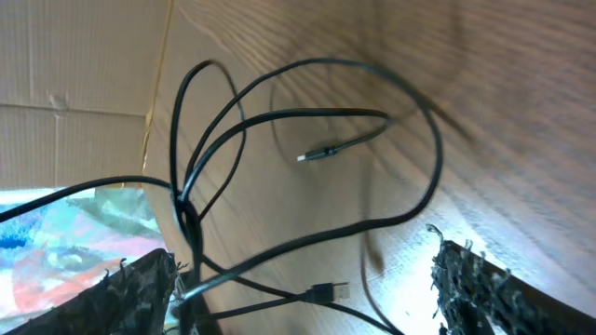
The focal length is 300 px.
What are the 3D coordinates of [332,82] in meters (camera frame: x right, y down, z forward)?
(0.036, -0.079, 0.286)

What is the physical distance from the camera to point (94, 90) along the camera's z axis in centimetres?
63.1

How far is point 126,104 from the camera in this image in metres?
0.683

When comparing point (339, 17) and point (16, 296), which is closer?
point (339, 17)

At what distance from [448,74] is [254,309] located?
353mm

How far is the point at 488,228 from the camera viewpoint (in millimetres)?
189

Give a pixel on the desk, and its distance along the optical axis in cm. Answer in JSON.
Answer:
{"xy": [503, 140], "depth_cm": 18.2}

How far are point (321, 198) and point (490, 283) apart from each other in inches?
9.11

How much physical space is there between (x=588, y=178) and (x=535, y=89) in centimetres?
5.4

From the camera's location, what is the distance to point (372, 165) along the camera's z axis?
25.4 cm

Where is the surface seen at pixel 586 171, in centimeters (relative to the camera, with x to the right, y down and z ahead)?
(15.1, 0.3, 15.5)

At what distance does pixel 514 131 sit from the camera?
7.01 inches

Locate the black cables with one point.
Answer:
(188, 219)

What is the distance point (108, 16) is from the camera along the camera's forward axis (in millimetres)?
574

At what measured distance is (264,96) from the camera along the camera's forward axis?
0.370m

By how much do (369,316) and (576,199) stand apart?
0.173 m

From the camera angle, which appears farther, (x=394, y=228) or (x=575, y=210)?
(x=394, y=228)

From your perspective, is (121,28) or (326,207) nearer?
(326,207)

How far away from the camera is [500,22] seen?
183 mm
